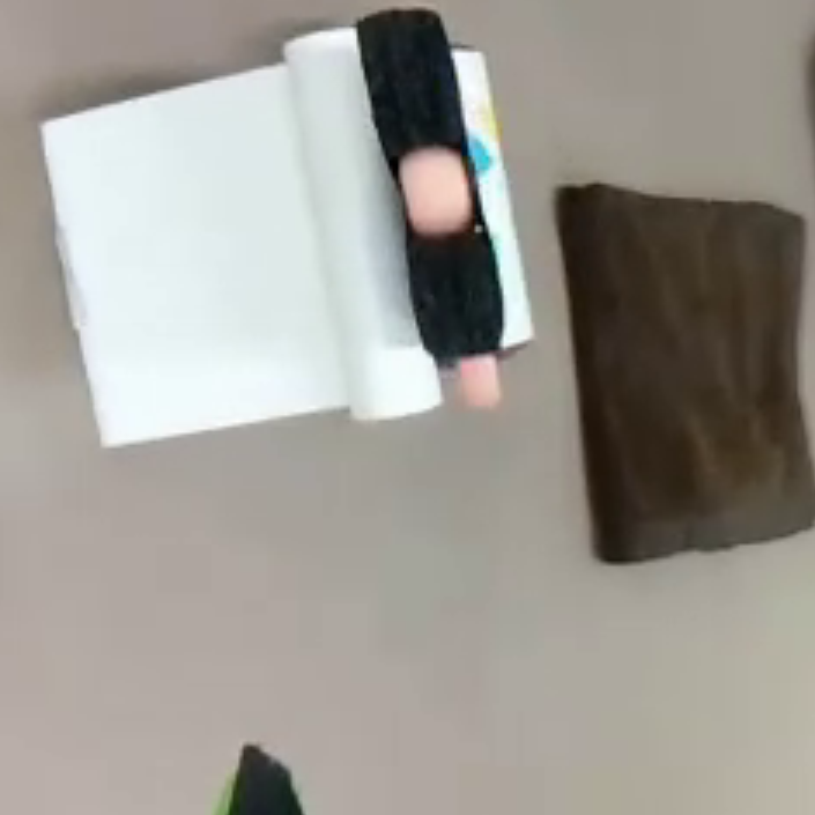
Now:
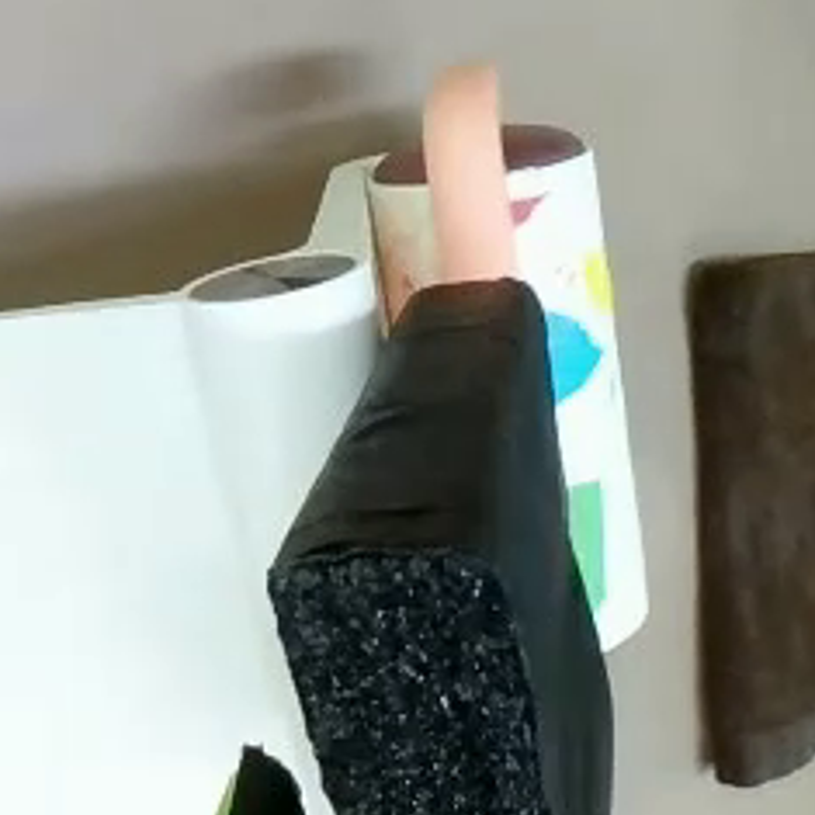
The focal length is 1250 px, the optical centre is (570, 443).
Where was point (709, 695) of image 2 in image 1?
[597, 500]
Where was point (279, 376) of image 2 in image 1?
[336, 75]
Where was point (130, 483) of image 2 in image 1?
[246, 170]
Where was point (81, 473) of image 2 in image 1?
[218, 170]
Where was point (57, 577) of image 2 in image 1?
[196, 238]
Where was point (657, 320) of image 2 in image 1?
[535, 219]
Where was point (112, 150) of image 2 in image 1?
[216, 61]
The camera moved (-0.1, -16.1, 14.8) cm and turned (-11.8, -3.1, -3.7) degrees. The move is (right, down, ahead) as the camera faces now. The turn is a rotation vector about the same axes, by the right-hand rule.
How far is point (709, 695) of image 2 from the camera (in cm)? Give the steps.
In image 1: (597, 500)
Lens distortion: small
With the camera's turn undone = (597, 500) rotated by (11.8, 3.1, 3.7) degrees = (670, 245)
Parallax in y = 245 - 695 = -450 px
Pixels from centre = 245 - 443 = -198 px
Depth = (focal length * move down - pixels from centre * move ahead) / parallax = (1250 * (-16.1) - (-198) * 14.8) / (-450) = (-20125 - (-2930.4)) / (-450) = -17194.6 / (-450) = 38.2 cm
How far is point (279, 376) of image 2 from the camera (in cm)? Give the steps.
In image 1: (336, 75)
Lens distortion: too large to triangulate
Depth: about 15.5 cm
